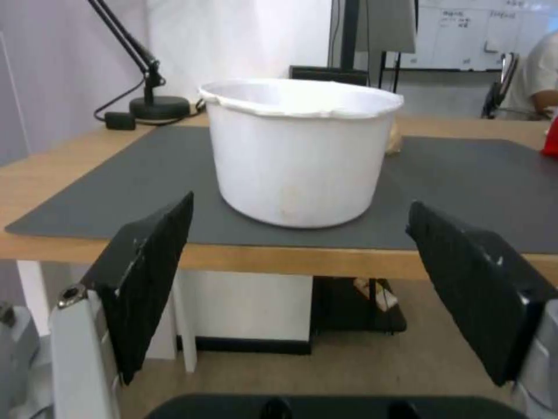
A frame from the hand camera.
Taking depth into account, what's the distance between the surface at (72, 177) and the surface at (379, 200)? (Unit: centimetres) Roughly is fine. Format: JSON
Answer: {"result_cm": 40}
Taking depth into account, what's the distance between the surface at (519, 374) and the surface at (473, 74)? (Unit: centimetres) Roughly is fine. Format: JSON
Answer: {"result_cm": 370}
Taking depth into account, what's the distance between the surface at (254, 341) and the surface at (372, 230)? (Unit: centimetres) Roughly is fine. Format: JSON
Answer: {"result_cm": 98}
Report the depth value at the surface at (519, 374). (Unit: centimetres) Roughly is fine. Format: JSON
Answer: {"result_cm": 8}
